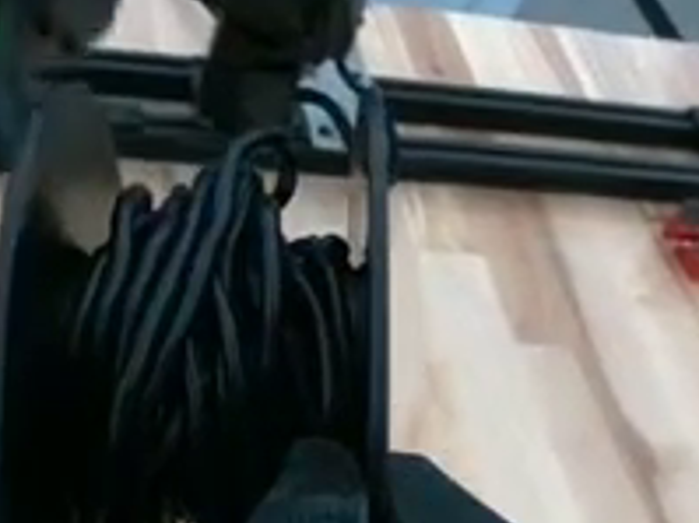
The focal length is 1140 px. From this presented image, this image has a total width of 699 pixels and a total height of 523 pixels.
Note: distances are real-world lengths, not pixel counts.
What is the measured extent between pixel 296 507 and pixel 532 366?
542mm

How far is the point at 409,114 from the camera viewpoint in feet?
2.361

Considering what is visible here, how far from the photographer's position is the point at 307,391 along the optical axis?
0.121 m

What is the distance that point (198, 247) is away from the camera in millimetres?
124

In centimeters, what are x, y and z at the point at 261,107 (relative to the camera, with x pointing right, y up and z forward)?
(-5.1, 8.6, 63.8)

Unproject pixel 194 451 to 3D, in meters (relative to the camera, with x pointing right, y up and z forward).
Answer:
(-0.016, -0.020, 0.117)

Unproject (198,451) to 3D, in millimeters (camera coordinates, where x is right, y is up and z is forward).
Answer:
(-16, -20, 117)

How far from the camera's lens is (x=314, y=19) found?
1.959ft

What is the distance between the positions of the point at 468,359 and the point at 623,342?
4.00 inches

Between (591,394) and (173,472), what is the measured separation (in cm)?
52.4

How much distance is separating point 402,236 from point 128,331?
1.780 feet

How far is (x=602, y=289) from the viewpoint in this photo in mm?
680

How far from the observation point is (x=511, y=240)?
686 millimetres

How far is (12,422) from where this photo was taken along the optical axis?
10.8 cm

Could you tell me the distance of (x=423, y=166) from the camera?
2.267 ft

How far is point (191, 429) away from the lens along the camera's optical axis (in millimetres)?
117
